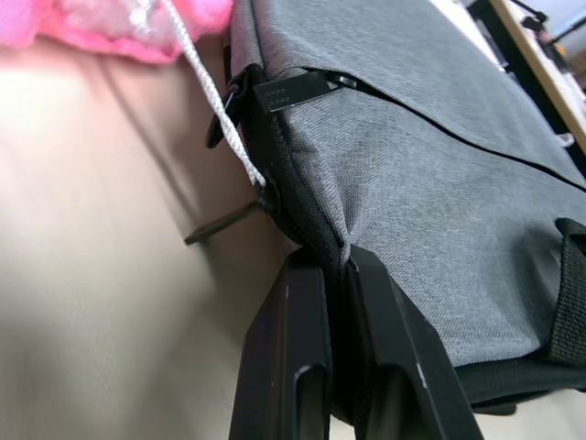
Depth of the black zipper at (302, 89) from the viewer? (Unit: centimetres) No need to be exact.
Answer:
11 centimetres
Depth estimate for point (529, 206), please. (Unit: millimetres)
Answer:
182 millimetres
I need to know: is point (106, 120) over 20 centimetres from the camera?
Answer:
no
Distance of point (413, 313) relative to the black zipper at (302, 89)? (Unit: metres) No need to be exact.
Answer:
0.07 metres
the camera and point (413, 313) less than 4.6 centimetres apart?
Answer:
no
